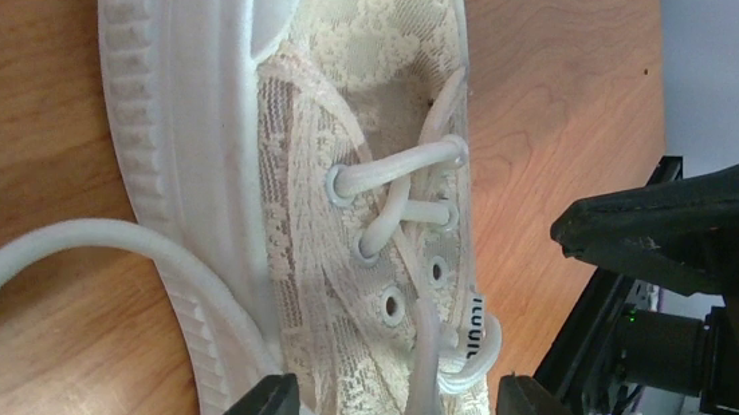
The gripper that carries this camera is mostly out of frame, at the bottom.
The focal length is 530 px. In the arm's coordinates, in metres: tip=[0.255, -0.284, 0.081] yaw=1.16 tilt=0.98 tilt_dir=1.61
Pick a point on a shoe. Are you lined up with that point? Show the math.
Shoe: at (361, 68)
Where the gripper would land if it went straight down: (325, 383)
Gap right in the image ≈ 0.029 m
Gap up in the image ≈ 0.071 m
Image right, in the arm's axes = (cos(yaw), sin(yaw)) = (cos(1.16), sin(1.16)) = (0.399, 0.917)
Image up, in the arm's axes = (-sin(yaw), cos(yaw)) = (-0.917, 0.399)
Move = gap right · image right + gap up · image up = 0.029 · (0.399, 0.917) + 0.071 · (-0.917, 0.399) = (-0.054, 0.055) m
Goal = tip + move = (0.255, -0.284) + (-0.054, 0.055) = (0.201, -0.229) m
Distance to move = √((-0.054)² + 0.055²) = 0.077 m
Lined up (within 0.02 m)? 0.077 ≥ 0.02, so no
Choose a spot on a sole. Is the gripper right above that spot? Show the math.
Sole: at (144, 68)
Where the gripper would land if it went straight down: (325, 383)
Gap right in the image ≈ -0.022 m
Gap up in the image ≈ 0.063 m
Image right, in the arm's axes = (cos(yaw), sin(yaw)) = (cos(1.16), sin(1.16)) = (0.399, 0.917)
Image up, in the arm's axes = (-sin(yaw), cos(yaw)) = (-0.917, 0.399)
Move = gap right · image right + gap up · image up = -0.022 · (0.399, 0.917) + 0.063 · (-0.917, 0.399) = (-0.067, 0.005) m
Goal = tip + move = (0.255, -0.284) + (-0.067, 0.005) = (0.188, -0.279) m
Distance to move = √((-0.067)² + 0.005²) = 0.067 m
Lined up (within 0.02 m)? 0.067 ≥ 0.02, so no
